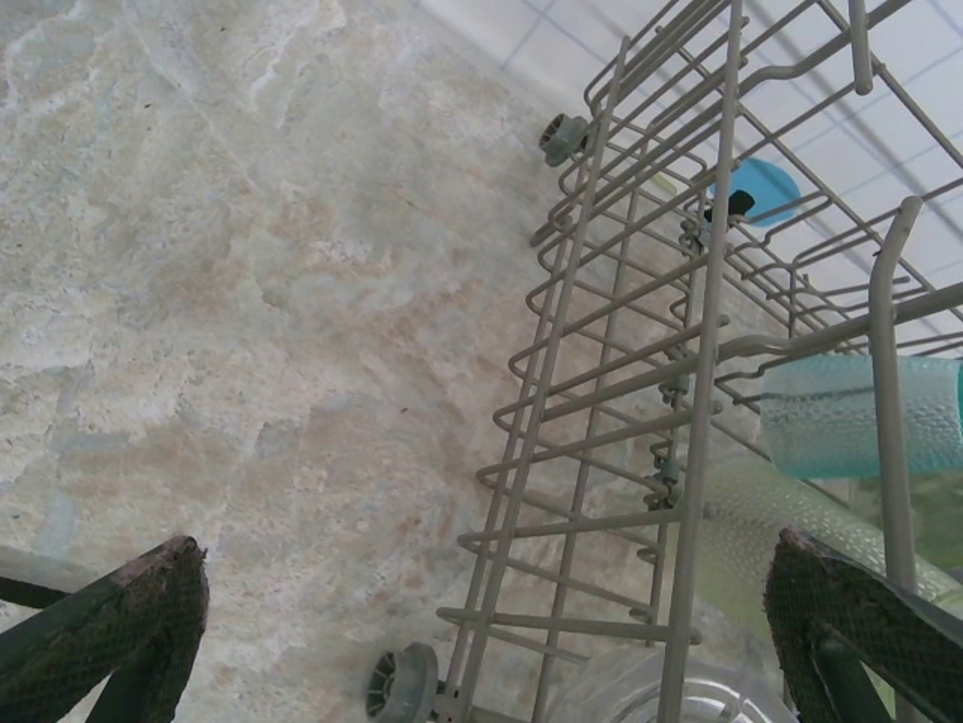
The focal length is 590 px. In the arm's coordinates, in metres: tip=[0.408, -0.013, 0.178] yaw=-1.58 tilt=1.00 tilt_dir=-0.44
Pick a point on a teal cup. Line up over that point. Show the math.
Teal cup: at (858, 414)
Going straight down, the gripper lands at: (248, 591)
Error right in the picture ≈ 0.281 m
Error up in the picture ≈ 0.089 m
Picture right, in the arm's axes = (cos(yaw), sin(yaw)) = (cos(-1.58), sin(-1.58)) = (-0.009, -1.000)
Picture up, in the arm's axes = (-sin(yaw), cos(yaw)) = (1.000, -0.009)
Move = error right * picture right + error up * picture up = 0.281 * (-0.009, -1.000) + 0.089 * (1.000, -0.009) = (0.086, -0.282) m
Goal = tip + move = (0.408, -0.013) + (0.086, -0.282) = (0.494, -0.295) m
Distance to move = sqrt(0.086^2 + (-0.282)^2) = 0.295 m
Lined up to begin with (within 0.02 m)? 0.295 >= 0.02, so no
